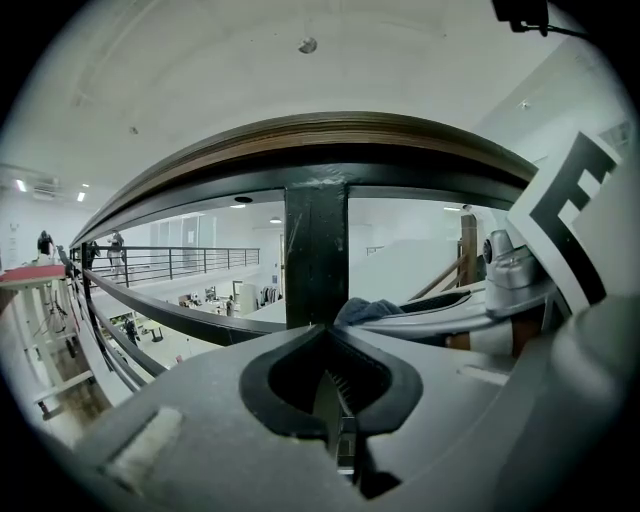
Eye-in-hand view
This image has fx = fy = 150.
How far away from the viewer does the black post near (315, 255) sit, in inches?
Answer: 5 in.
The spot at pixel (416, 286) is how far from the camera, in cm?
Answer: 149 cm.
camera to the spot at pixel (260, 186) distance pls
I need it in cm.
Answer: 13 cm.
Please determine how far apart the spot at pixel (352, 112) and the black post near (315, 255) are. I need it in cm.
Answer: 13 cm.
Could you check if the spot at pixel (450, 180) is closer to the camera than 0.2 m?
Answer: Yes.
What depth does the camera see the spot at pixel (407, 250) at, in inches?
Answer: 61 in.
